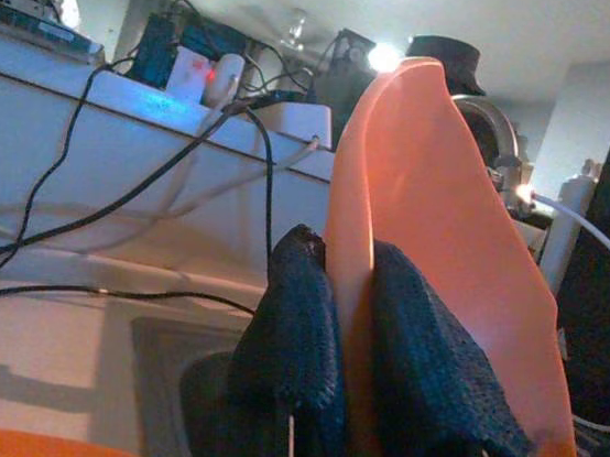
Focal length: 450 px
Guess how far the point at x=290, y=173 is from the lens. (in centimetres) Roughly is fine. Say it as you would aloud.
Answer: fifty-nine centimetres
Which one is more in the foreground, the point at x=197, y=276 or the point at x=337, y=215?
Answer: the point at x=337, y=215
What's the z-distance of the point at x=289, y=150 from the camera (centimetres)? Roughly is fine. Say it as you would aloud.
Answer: fifty-six centimetres
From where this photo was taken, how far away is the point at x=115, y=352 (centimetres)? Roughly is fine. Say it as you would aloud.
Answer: forty centimetres
